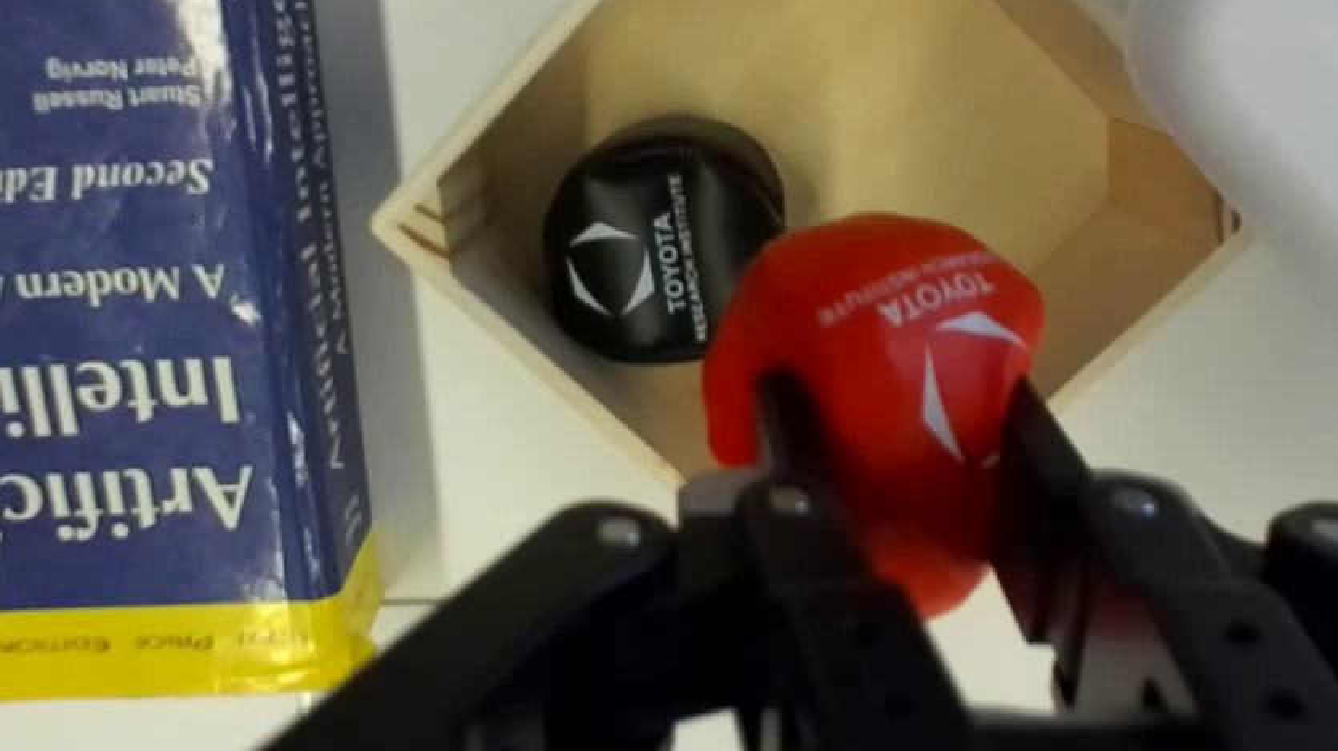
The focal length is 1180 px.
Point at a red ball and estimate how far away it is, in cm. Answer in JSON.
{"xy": [898, 332], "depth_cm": 15.3}
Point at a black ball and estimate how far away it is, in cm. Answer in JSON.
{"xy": [651, 253], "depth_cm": 23.5}
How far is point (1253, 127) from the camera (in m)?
0.17
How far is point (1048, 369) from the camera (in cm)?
25.3
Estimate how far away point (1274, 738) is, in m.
0.08
